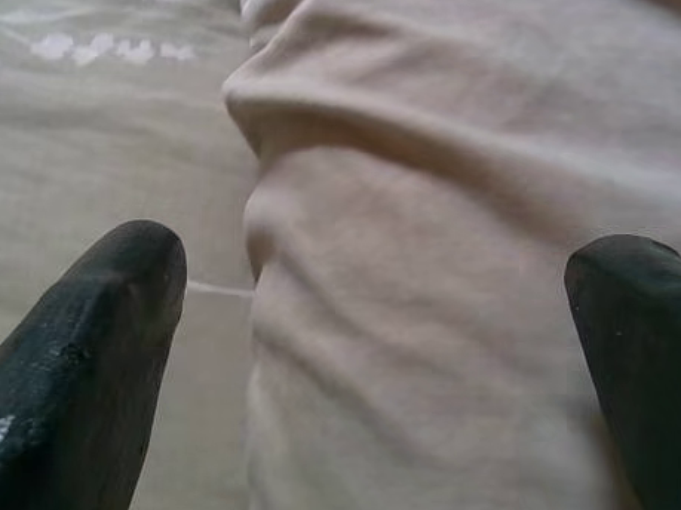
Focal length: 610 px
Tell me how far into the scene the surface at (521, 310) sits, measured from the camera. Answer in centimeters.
Approximately 12 cm.
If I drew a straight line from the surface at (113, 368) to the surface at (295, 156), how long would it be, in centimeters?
About 10 cm apart.
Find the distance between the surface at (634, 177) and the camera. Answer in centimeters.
I'd say 13 cm.
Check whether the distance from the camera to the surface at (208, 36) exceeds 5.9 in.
Yes.
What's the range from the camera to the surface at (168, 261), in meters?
0.09 m.
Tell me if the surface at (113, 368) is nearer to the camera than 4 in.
Yes.
